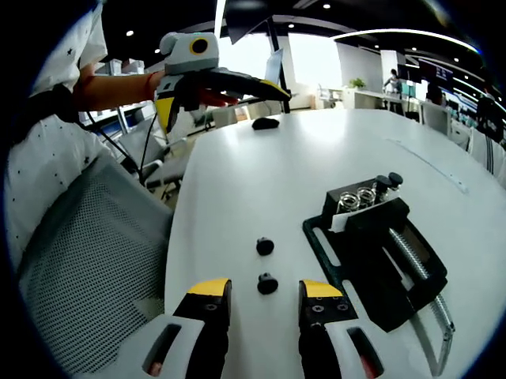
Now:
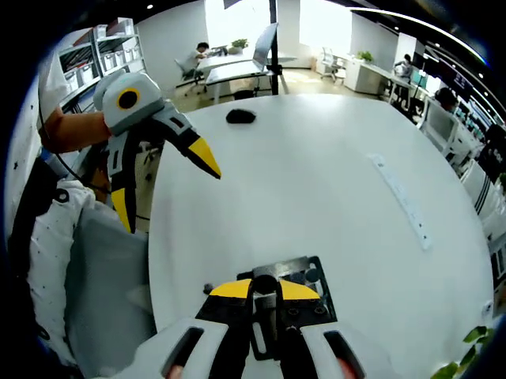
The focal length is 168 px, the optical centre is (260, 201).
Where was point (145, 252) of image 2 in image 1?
[167, 229]
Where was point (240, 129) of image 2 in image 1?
[266, 133]
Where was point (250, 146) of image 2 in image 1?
[281, 139]
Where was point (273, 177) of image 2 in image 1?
[312, 152]
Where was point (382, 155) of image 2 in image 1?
[397, 136]
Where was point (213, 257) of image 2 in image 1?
[264, 214]
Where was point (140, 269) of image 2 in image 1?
[155, 247]
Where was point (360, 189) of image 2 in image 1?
[391, 155]
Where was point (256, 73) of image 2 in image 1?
hidden
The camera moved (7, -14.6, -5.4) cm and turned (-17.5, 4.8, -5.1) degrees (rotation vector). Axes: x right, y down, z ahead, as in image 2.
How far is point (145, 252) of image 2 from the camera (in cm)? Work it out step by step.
Match in image 1: (167, 229)
Lens distortion: too large to triangulate
Depth by eye ≈ 27.8 cm
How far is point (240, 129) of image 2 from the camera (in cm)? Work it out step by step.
Match in image 1: (266, 133)
Lens distortion: too large to triangulate
Depth by eye ≈ 47.1 cm
